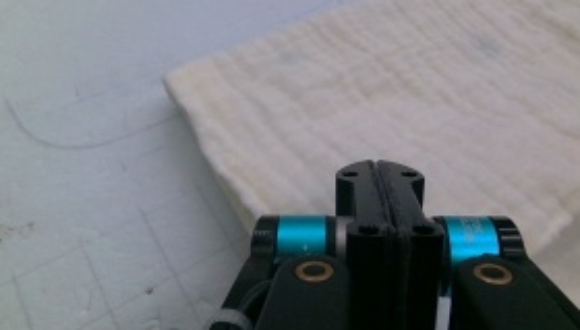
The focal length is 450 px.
Check if the spot at <531, 221> is closer to camera than the spot at <282, 13>. Return a boolean. -> True
Say the depth of the cloth at pixel <471, 106>. Give it in cm. Answer in a sentence. -> The camera's distance to the cloth at pixel <471, 106> comes out to 18 cm.
What depth would a depth sensor at the camera report for the spot at <96, 237> in cm? Answer in a sentence. -> From the lens, the spot at <96, 237> is about 15 cm away.
